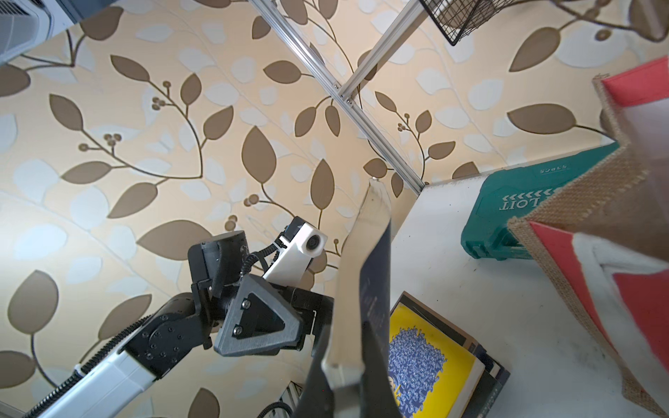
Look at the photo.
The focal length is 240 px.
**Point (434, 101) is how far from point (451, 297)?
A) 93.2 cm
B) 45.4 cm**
B

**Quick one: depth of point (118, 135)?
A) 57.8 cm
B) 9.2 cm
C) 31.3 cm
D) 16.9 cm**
A

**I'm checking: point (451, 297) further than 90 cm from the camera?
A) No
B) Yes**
A

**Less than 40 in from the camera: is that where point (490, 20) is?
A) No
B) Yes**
B

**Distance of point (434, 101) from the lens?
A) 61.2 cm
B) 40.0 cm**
A

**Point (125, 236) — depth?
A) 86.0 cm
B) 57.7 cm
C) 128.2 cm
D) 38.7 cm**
B

